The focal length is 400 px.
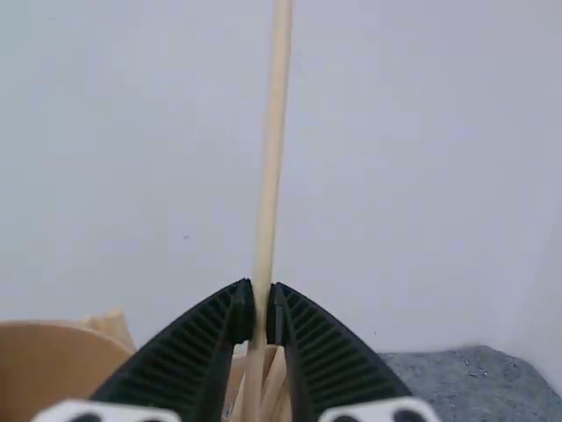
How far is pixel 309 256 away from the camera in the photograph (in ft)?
1.459

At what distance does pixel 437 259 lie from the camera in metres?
0.476

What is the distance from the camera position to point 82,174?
0.375 metres

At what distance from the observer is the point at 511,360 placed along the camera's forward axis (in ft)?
1.615

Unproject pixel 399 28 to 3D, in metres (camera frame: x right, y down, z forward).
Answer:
(0.117, -0.168, 0.378)

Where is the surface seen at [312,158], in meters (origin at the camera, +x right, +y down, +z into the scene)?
(0.037, -0.049, 0.408)

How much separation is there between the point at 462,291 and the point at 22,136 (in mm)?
507

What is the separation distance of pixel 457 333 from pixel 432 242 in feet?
0.471

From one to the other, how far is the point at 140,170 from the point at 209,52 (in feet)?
0.414

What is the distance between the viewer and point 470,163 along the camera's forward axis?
1.446 ft

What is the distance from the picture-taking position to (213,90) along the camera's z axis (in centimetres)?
36.7

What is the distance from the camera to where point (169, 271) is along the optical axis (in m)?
0.418

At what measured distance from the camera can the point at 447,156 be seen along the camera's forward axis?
1.421ft

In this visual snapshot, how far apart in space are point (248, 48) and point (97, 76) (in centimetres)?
13.5

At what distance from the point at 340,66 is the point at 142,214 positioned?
240 mm

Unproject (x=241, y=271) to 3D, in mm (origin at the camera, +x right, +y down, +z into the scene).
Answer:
(-38, 70, 431)

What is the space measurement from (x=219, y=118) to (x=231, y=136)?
0.068ft

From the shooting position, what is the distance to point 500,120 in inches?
16.91
